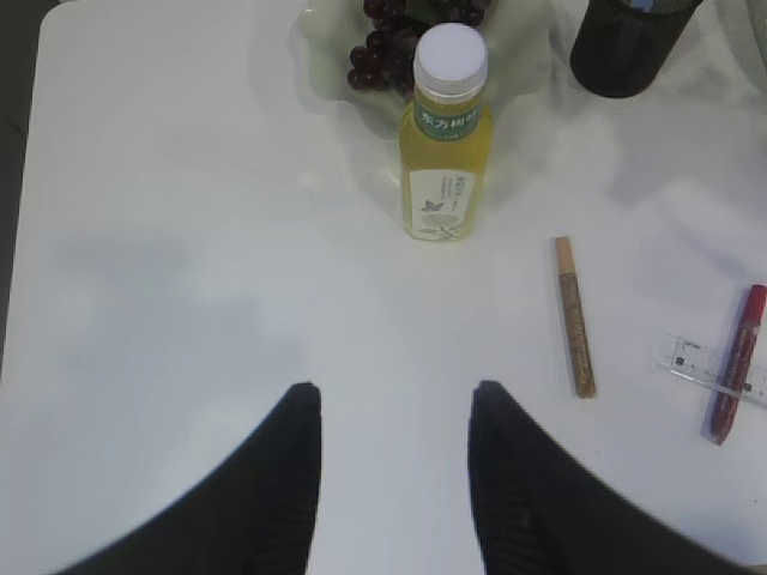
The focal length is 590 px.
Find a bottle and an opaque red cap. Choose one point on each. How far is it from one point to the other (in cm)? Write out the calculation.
Bottle: at (446, 134), depth ~ 35.9 cm
Opaque red cap: at (758, 296), depth ~ 46.0 cm
Difference across the image ~ 27.2 cm
Depth difference = 46.0 - 35.9 = 10.1 cm
Distance = sqrt(difference across the image**2 + depth difference**2) = sqrt(27.2**2 + 10.1**2) = 29.0 cm
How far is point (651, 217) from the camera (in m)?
0.495
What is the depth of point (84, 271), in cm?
50.5
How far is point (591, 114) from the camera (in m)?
0.532
